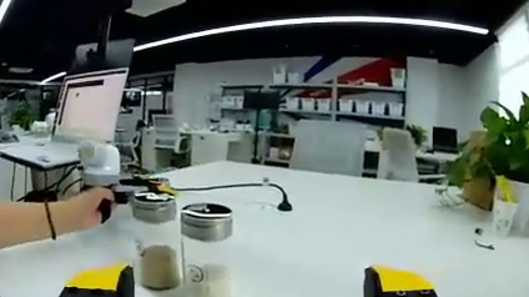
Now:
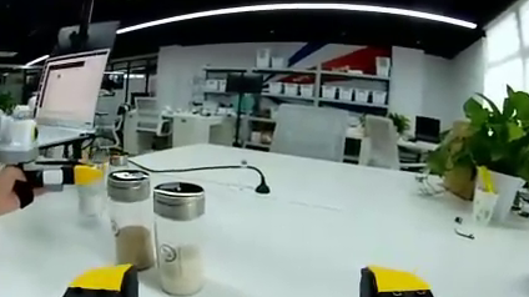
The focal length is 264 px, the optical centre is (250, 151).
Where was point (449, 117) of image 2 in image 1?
[466, 127]
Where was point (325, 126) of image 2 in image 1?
[343, 140]
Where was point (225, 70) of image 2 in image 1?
[241, 86]
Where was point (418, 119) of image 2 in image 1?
[435, 129]
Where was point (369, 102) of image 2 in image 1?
[386, 115]
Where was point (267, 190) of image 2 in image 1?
[289, 207]
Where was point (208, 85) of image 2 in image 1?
[226, 102]
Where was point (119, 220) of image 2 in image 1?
[144, 240]
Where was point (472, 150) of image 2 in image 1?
[490, 160]
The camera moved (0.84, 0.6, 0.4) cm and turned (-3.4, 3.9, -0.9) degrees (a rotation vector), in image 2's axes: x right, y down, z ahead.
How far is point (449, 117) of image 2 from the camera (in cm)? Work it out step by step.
Same point in image 1: (466, 127)
Lens distortion: too large to triangulate
Depth by eye ≈ 399.3 cm
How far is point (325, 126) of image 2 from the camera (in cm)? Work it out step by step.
Same point in image 1: (343, 140)
Lens distortion: small
Without the rotation = (343, 140) rotated by (3.4, -3.9, 0.9) degrees = (324, 126)
Shift in x = 324 - 325 = -1 px, too small to triangulate
Depth by eye ≈ 156.1 cm
